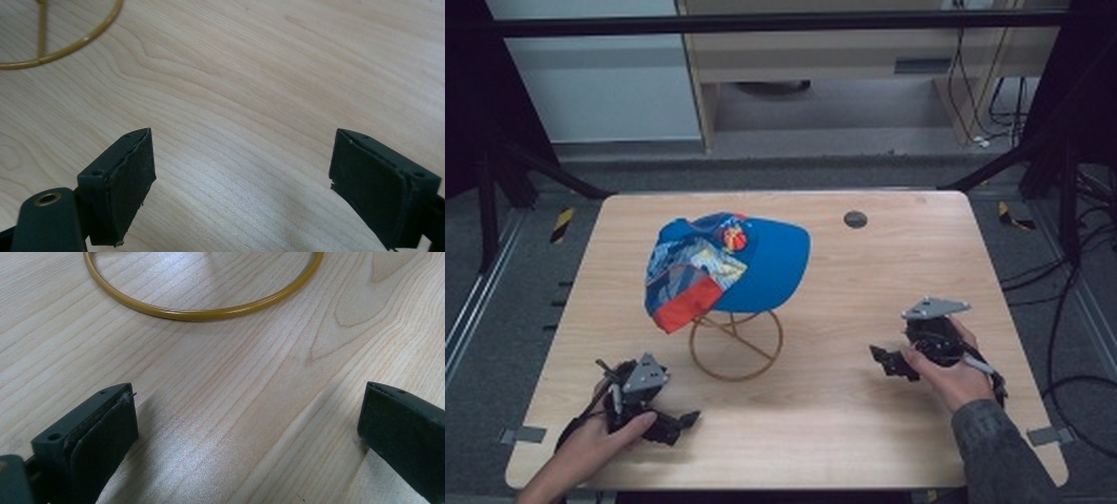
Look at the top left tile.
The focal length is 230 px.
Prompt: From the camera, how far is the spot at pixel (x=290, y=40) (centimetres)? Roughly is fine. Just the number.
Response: 19

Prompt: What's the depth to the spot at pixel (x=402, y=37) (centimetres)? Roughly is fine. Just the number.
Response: 19

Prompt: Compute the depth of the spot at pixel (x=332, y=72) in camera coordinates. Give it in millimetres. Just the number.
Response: 175

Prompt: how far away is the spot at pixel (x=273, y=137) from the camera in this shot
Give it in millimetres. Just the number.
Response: 151

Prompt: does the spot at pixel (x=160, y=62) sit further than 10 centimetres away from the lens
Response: Yes

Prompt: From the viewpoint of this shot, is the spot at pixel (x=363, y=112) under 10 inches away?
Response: Yes

